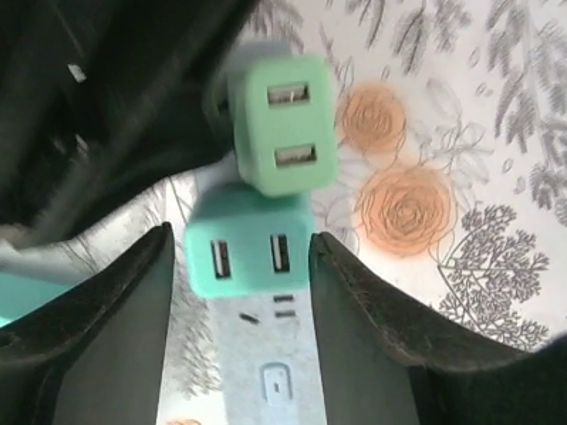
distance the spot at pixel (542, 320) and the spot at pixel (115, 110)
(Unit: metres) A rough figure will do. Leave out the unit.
0.22
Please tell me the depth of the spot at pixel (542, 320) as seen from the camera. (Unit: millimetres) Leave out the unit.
261
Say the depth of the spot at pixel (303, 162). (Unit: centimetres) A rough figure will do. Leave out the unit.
16
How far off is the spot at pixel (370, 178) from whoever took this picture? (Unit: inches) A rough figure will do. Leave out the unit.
10
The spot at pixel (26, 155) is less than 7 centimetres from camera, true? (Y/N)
N
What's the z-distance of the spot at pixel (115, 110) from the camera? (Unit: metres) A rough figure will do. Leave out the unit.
0.11
